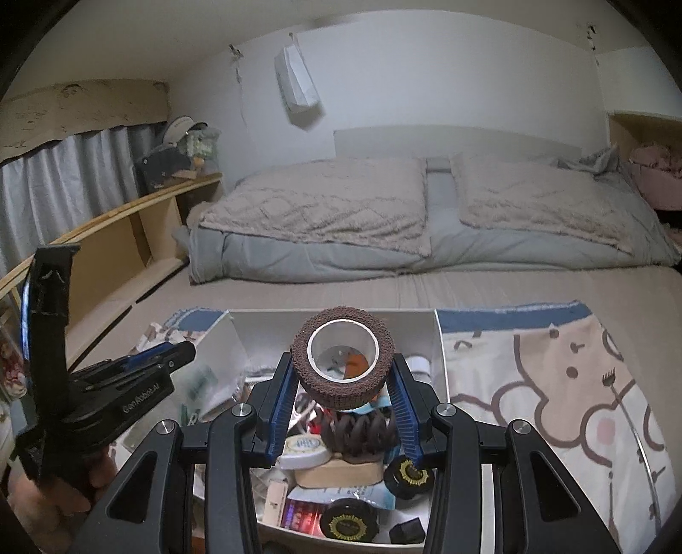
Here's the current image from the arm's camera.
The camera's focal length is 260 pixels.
Find the distance between point (287,79) and the camera. In inches, please. Just the number.
=> 28.5
is point (391,469) nearer to camera compared to point (547,208)
(Y/N)
=> Y
Tell me the distance between the camera and point (493,432). In inches, please. Just the number.
=> 2.6
